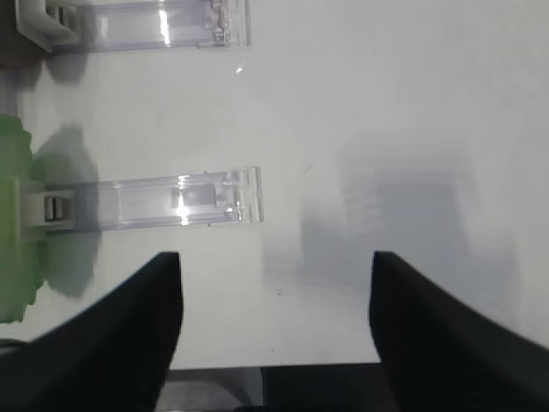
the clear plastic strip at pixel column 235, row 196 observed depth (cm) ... 29.1
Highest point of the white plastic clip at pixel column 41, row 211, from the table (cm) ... 4.6
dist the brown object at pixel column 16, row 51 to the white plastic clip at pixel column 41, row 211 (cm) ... 9.9
